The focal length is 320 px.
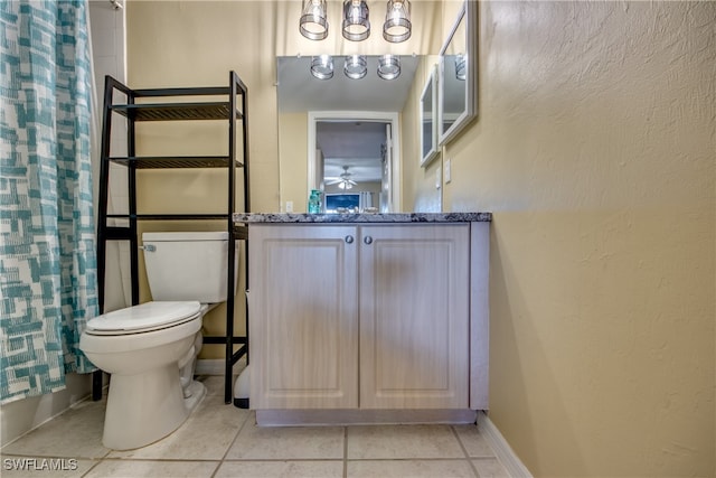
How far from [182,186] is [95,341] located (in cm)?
103

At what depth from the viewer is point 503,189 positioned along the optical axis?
1082 millimetres

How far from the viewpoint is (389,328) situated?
1.22 meters

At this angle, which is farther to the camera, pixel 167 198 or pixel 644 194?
pixel 167 198

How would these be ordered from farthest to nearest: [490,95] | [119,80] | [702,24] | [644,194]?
[119,80] → [490,95] → [644,194] → [702,24]

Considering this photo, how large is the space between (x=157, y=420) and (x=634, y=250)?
5.25 ft

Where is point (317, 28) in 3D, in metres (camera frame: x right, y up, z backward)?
(-0.24, 1.22, -1.87)

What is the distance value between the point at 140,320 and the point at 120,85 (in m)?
1.30

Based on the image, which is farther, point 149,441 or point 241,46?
point 241,46

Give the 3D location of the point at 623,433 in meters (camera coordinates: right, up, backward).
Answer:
(0.51, -0.37, -0.62)

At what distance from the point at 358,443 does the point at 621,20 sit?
141cm

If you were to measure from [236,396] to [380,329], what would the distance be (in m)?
0.85

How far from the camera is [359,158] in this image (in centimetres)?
194

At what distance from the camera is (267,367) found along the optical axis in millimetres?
1220

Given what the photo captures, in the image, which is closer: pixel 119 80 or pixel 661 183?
pixel 661 183

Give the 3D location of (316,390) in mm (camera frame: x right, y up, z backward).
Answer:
(-160, -575, -1225)

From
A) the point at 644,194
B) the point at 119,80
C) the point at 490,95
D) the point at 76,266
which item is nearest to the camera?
the point at 644,194

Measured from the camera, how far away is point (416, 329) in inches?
48.1

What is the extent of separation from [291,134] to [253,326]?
119cm

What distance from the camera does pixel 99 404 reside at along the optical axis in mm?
1535

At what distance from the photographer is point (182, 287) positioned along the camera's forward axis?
1.72 metres

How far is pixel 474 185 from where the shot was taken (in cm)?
131

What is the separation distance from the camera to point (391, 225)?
1.21 meters
